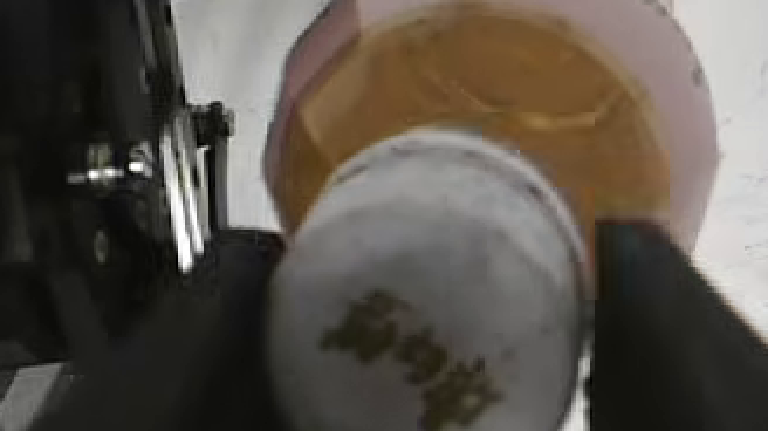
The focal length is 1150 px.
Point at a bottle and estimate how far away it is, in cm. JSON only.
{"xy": [499, 90], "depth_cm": 14.4}
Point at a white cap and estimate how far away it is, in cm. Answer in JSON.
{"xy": [427, 293], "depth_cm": 10.4}
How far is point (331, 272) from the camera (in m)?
0.105
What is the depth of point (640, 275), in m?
0.103
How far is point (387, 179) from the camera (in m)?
0.110
